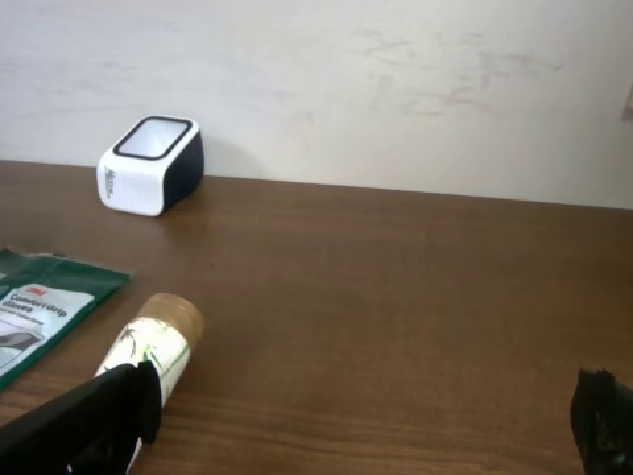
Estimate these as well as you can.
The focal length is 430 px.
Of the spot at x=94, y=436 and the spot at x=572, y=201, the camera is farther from the spot at x=572, y=201.
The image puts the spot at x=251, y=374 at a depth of 0.32 m.
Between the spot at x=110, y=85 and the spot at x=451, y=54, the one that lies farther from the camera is the spot at x=110, y=85.
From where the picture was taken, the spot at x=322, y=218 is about 0.54 m away.
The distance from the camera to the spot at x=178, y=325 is 0.30 m.
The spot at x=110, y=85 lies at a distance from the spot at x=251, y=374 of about 0.48 m.
